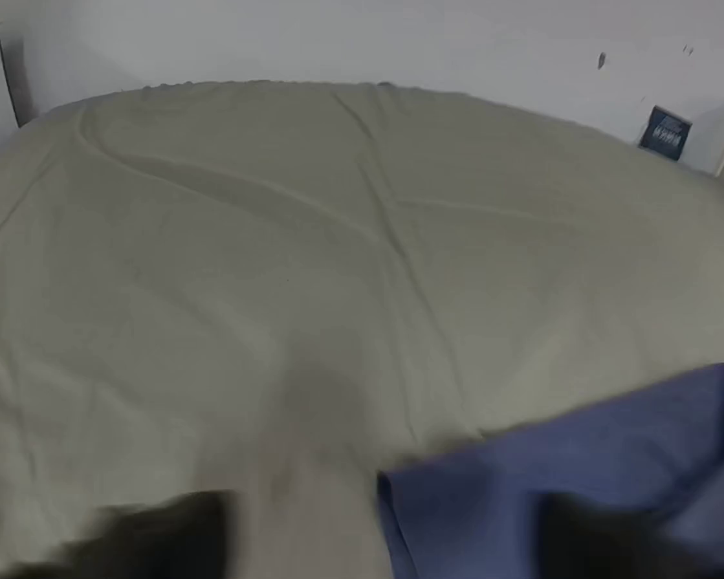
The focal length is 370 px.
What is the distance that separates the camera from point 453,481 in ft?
0.471

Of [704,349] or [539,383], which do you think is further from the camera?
[704,349]

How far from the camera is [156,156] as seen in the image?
38.0 centimetres

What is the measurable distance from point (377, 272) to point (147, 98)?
2.345 ft

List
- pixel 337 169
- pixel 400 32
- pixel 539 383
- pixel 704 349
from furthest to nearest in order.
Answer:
1. pixel 400 32
2. pixel 337 169
3. pixel 704 349
4. pixel 539 383

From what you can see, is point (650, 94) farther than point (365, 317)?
Yes

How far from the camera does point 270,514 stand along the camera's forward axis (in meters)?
0.137

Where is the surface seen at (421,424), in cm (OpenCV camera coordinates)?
(3.0, 6.8, 17.4)

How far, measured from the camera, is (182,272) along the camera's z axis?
0.785 feet

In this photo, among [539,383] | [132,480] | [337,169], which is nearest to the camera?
[132,480]

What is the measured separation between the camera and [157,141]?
16.57 inches

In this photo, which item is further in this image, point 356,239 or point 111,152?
point 111,152

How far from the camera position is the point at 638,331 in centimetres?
23.6

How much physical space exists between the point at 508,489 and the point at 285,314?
0.156 metres

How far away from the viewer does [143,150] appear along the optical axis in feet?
1.306

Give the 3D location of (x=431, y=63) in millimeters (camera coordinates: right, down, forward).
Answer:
(155, -544, 768)

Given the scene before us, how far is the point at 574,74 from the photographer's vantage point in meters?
0.746

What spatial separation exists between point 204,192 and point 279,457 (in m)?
0.255

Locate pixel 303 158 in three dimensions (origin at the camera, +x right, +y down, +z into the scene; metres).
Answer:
(-0.063, -0.142, 0.381)

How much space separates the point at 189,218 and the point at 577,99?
3.206 ft

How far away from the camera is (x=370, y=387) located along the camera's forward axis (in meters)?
0.187

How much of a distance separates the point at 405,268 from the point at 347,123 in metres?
0.318

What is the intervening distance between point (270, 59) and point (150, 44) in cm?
33.1
